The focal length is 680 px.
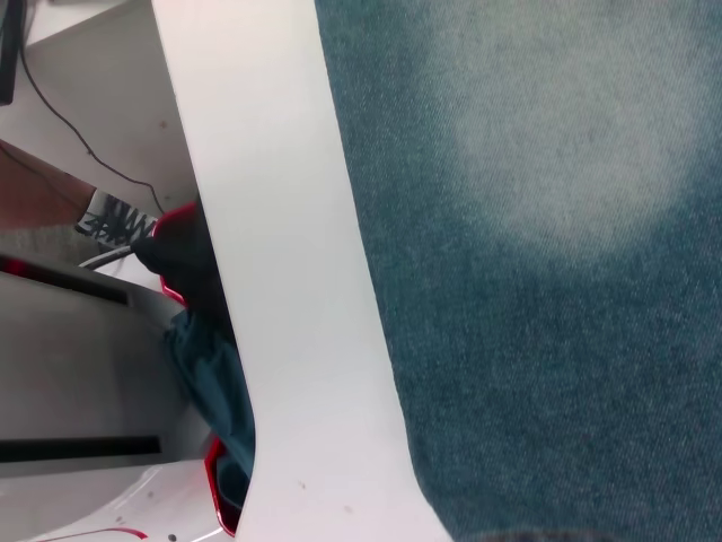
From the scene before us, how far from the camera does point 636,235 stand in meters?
0.23

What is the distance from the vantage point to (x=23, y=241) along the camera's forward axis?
1.08 m

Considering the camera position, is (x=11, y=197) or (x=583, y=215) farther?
(x=11, y=197)

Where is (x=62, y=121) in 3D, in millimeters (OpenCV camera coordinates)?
(-324, -160, 730)

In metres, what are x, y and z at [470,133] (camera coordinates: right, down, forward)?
(0.039, -0.052, 0.257)

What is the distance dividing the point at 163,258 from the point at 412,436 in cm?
51.1

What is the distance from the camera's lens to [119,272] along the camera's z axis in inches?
33.58

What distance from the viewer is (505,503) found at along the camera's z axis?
23.1cm

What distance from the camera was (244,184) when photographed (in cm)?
28.0

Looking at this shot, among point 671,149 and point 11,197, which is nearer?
point 671,149

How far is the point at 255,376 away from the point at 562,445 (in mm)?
114

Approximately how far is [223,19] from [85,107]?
48.5cm

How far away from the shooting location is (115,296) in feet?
2.18

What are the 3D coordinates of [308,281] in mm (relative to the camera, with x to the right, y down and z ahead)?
(-23, 3, 263)

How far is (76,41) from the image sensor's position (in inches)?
24.93

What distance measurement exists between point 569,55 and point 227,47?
0.14m

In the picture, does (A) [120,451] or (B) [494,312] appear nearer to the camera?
(B) [494,312]

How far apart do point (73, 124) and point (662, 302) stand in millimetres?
681

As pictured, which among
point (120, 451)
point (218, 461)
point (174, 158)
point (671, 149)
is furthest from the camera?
point (174, 158)

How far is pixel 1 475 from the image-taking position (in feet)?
1.49

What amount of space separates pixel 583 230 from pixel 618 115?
4.3 cm

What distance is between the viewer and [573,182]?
0.24 m

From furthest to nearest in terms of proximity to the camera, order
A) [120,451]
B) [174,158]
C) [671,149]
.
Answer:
[174,158], [120,451], [671,149]
